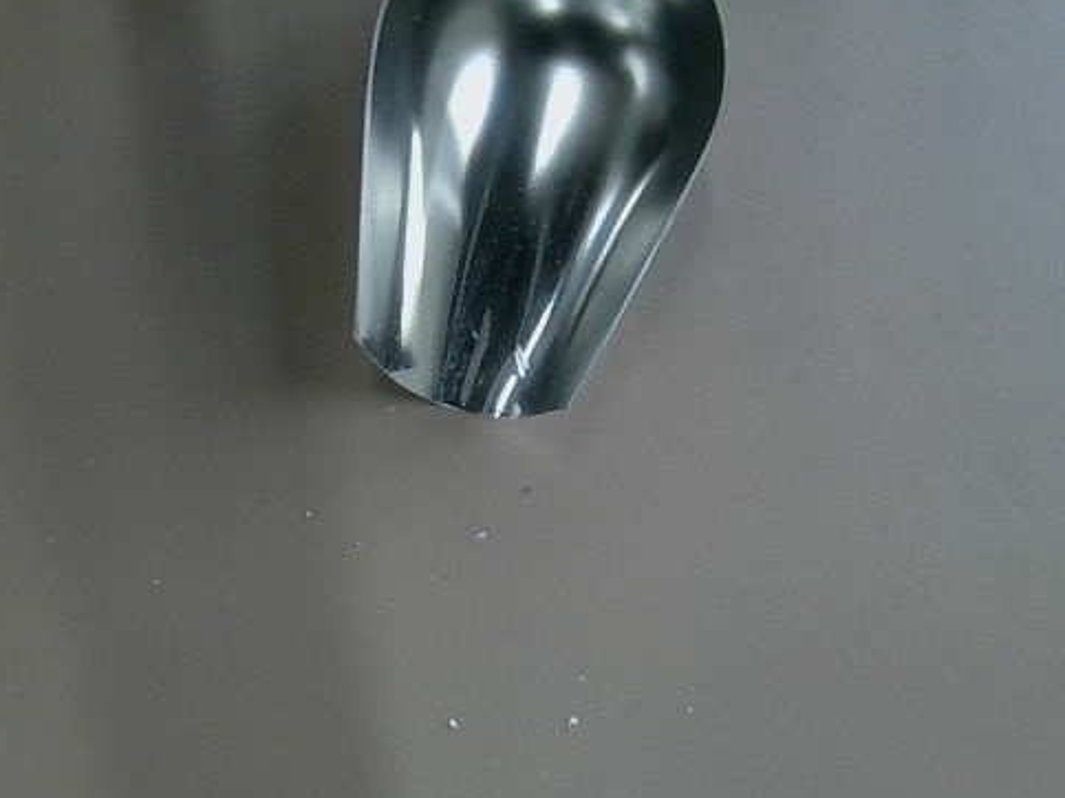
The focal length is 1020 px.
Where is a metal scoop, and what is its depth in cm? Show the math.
Location: (550, 73)
Endpoints: (365, 169), (686, 184)
Size in the image = √((686 - 365)² + (184 - 169)²) = 321 px
Actual size ≈ 9.1 cm
Distance = focal length · actual size / size in the image = 1020 · 9.1 / 321 = 28.9 cm
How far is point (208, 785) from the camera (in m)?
0.339
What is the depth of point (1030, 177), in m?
0.319
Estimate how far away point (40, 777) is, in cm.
33.9
